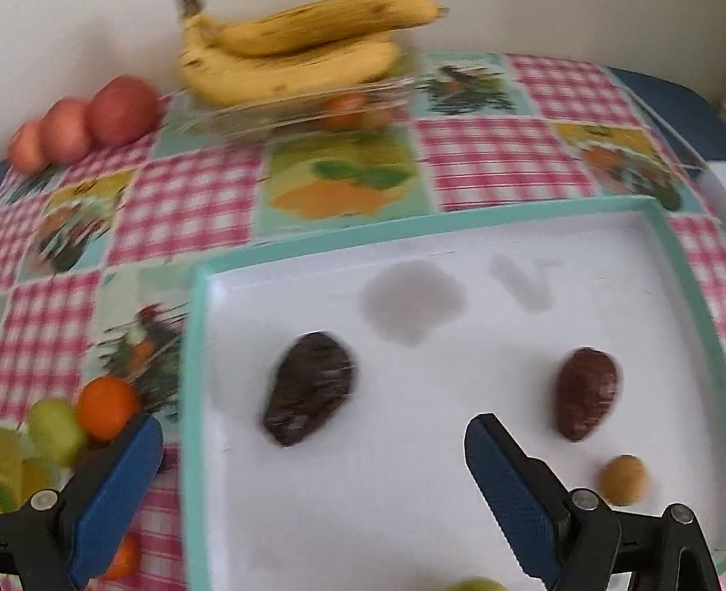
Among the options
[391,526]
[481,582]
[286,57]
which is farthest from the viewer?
[286,57]

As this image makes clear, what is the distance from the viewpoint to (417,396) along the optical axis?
0.186 m

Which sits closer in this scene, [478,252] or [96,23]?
[478,252]

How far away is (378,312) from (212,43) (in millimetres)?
243

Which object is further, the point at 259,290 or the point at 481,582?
the point at 259,290

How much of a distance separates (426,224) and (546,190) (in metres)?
0.103

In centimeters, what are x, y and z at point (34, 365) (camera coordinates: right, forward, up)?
(-24.0, 21.4, -5.0)

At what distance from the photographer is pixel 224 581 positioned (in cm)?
14.5

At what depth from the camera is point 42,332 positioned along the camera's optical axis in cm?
22.7

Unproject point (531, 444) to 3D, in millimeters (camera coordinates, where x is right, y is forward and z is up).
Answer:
(83, 170, -70)

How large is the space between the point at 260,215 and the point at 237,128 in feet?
0.252

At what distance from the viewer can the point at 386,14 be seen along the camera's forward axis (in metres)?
0.238

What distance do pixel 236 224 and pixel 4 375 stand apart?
0.228 m

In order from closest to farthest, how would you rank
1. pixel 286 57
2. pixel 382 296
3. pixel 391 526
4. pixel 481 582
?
pixel 481 582 < pixel 391 526 < pixel 382 296 < pixel 286 57

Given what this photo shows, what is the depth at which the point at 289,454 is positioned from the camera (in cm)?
17.6

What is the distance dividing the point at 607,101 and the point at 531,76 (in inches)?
3.29

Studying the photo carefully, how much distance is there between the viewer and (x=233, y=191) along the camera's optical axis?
0.266m

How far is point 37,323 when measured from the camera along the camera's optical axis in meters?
0.231

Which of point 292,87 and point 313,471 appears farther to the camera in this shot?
point 292,87

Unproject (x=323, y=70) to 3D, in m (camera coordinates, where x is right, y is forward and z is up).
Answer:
(-0.023, 0.241, 0.155)

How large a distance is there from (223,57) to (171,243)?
151 mm

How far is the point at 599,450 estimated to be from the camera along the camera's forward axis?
16.3cm

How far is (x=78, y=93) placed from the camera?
0.343 m
